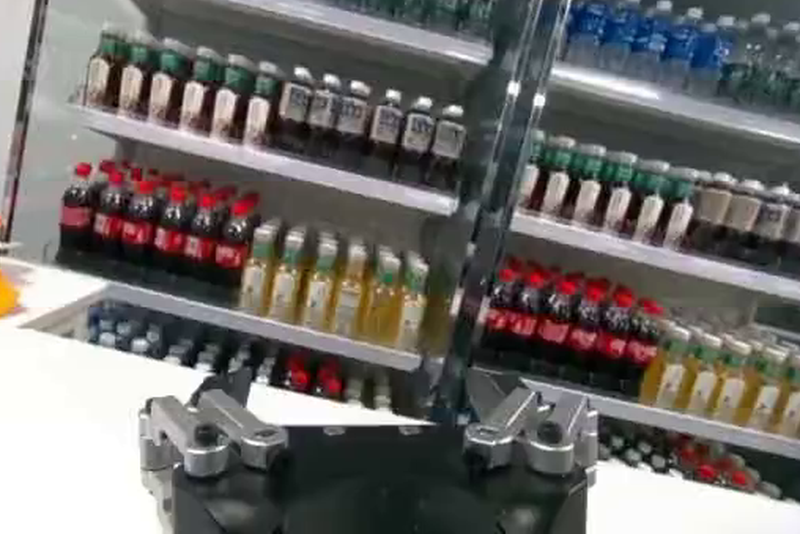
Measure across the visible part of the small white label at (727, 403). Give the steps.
Real size ≈ 10.9 cm
Edge pixels: (721, 421), (737, 378)
Apparent size = √((737 - 721)² + (421 - 378)²) = 46 px
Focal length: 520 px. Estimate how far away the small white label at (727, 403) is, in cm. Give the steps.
Depth = focal length × real size / apparent size = 520 × 10.9 / 46 = 123.2 cm
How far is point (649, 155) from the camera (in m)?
1.41
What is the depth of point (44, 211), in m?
1.45
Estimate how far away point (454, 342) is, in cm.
107.7
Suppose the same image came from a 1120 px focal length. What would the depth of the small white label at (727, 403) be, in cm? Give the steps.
Depth = focal length × real size / apparent size = 1120 × 10.9 / 46 = 265.4 cm
